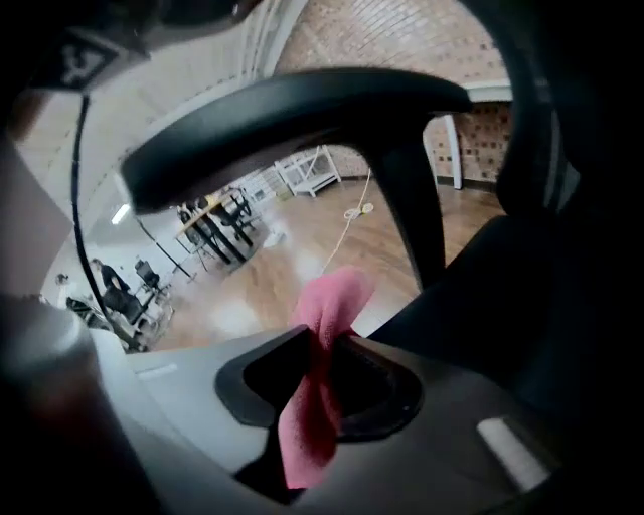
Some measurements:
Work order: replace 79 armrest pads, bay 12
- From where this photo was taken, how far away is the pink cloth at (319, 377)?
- Around 9.3 centimetres
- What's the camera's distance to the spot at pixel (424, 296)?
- Around 13.0 centimetres
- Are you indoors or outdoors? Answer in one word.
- Indoors
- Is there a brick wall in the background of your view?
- Yes, there is.
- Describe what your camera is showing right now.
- A pink cloth is held between the dark gripper jaws in front of a black chair armrest, with a wooden floor, a brick wall, and people and furniture in the room beyond.
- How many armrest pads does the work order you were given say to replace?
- 79 armrest pads
